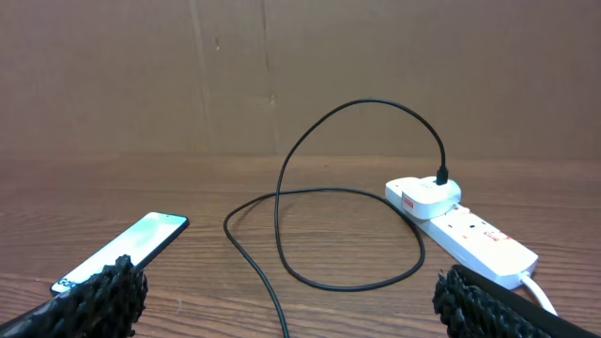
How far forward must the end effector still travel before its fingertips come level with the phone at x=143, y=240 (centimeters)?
approximately 25.1 centimeters
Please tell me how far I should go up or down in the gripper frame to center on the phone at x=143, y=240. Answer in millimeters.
183 millimeters down
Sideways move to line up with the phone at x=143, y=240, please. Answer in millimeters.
206 millimeters left
